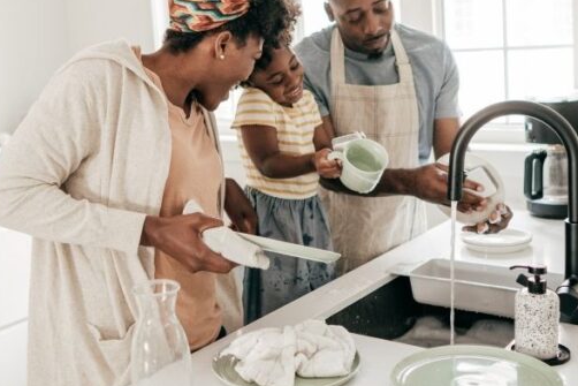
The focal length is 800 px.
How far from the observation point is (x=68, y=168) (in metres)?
1.47

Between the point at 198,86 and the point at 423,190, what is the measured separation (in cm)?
69

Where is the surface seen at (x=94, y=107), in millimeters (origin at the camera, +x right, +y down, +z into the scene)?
(-358, -157, 1446)

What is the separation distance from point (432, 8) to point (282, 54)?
1.24 m

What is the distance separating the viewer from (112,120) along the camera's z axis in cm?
147

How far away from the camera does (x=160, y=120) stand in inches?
59.5

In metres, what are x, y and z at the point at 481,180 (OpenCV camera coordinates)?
(0.58, -0.04, 2.46)

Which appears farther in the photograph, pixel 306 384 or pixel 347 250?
pixel 347 250

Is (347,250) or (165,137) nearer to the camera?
(165,137)

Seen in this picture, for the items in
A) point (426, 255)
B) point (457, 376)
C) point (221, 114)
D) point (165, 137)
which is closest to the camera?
point (457, 376)

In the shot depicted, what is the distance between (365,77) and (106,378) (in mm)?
1134

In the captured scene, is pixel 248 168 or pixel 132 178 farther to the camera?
pixel 248 168

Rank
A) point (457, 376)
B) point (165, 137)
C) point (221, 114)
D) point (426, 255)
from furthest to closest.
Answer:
1. point (221, 114)
2. point (426, 255)
3. point (165, 137)
4. point (457, 376)

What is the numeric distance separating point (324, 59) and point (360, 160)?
18.5 inches

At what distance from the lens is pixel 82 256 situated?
154cm

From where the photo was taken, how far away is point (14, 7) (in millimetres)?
3761

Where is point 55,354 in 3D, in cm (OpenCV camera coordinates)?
(-46, 32, 157)

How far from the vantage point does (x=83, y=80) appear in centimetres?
143

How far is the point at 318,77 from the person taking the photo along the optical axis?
2246mm

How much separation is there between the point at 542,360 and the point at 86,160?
882 millimetres

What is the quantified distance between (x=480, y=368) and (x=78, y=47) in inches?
125

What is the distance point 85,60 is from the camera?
1444 millimetres

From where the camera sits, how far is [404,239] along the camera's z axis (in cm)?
233
